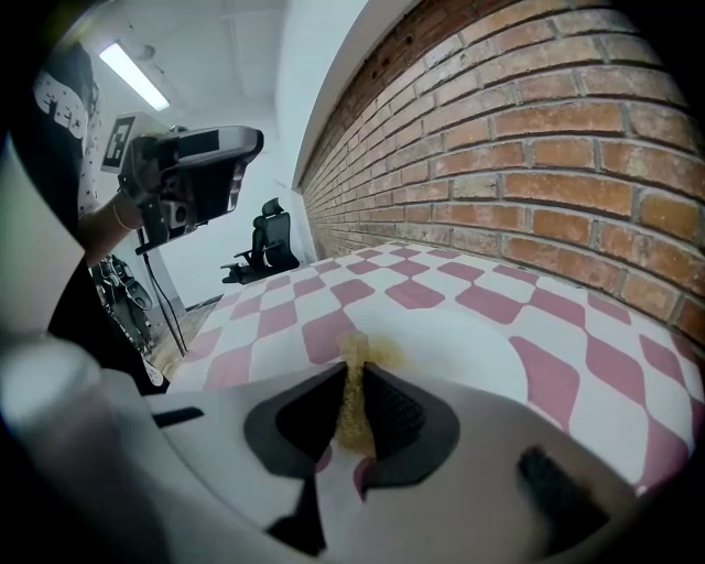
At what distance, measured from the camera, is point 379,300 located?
0.252 meters

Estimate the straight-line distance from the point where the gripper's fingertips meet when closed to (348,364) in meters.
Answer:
0.004

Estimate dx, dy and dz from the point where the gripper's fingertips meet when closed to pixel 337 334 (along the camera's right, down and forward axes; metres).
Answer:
(-0.015, 0.009, 0.091)

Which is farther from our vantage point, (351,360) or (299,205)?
(299,205)

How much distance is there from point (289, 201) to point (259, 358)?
2767 millimetres

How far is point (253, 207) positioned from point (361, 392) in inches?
115.07

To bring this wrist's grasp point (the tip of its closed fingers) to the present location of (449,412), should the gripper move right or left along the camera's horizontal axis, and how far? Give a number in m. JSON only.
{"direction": "right", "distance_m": 0.045}

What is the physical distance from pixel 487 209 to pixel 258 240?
210.2 centimetres

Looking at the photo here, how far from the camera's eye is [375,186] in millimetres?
619

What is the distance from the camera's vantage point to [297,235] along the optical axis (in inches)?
101.31

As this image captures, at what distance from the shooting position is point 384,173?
53.6 cm

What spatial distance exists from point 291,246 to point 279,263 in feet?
3.143

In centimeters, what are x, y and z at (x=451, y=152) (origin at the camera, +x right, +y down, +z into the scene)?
(22.0, -30.3, 29.3)

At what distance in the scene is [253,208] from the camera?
221.7 centimetres

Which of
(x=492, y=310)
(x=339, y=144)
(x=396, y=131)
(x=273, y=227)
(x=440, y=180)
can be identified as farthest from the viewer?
(x=273, y=227)

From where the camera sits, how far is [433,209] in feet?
1.347

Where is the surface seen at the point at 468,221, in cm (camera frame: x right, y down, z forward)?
(26.2, -14.3, 32.9)

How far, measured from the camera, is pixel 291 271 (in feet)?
1.555

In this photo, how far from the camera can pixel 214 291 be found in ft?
7.723

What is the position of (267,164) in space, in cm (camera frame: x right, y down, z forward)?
(-138.1, -186.0, 208.8)

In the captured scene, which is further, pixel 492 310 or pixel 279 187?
pixel 279 187

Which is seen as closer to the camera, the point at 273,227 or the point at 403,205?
the point at 403,205

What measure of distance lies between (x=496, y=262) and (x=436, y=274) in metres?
0.150

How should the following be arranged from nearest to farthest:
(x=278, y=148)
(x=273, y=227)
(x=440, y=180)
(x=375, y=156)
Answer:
(x=440, y=180) < (x=375, y=156) < (x=273, y=227) < (x=278, y=148)

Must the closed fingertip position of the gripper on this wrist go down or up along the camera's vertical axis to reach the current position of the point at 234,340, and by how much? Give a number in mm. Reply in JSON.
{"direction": "down", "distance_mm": 34}

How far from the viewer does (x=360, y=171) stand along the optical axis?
67.2 centimetres

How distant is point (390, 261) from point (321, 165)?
1.206 meters
